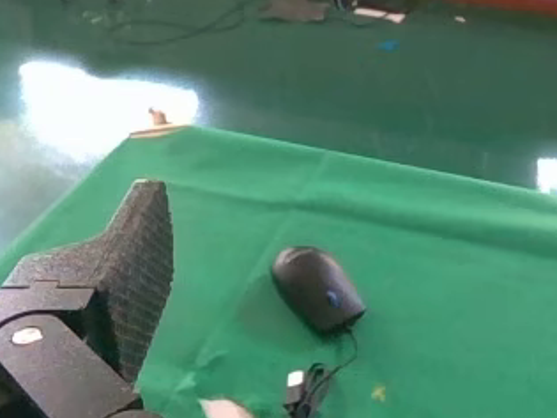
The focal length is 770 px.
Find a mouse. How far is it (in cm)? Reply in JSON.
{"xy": [313, 287], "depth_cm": 65.8}
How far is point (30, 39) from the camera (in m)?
2.57
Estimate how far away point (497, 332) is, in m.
0.66
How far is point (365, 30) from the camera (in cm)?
271.2
